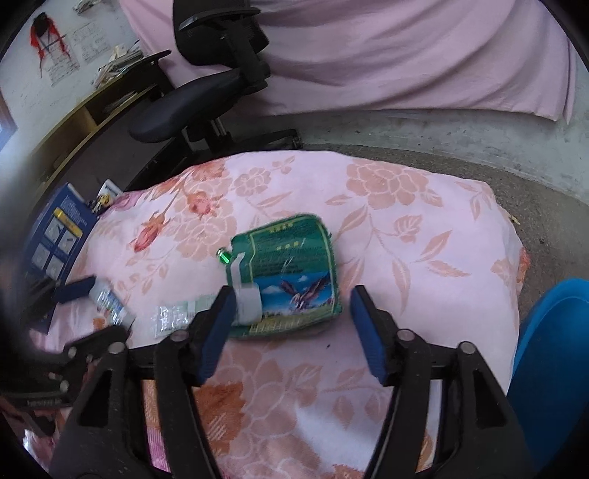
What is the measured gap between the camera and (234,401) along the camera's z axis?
0.294 ft

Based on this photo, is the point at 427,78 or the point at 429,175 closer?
the point at 429,175

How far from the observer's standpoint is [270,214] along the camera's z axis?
16.9 centimetres

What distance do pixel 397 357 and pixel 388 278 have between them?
0.06 meters

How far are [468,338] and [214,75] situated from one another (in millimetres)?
850

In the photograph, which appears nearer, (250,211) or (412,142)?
(250,211)

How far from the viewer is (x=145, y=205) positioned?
22.3 centimetres

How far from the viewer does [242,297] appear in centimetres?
11.5

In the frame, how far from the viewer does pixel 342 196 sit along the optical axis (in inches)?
6.29

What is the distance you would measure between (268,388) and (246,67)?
2.135ft

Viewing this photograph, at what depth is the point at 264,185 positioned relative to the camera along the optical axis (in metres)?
0.19

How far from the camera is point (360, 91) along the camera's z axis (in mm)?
691

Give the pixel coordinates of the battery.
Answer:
(223, 257)

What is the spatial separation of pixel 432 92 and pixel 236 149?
805mm

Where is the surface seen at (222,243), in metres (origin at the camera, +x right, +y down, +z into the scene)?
(-0.052, 0.007, 0.165)

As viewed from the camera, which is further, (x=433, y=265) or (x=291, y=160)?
(x=291, y=160)

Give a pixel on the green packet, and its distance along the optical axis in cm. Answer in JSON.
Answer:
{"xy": [294, 258], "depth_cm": 12.4}

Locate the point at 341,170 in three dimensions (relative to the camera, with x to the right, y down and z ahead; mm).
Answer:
(41, -52, 174)

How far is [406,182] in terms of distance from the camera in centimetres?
15.5
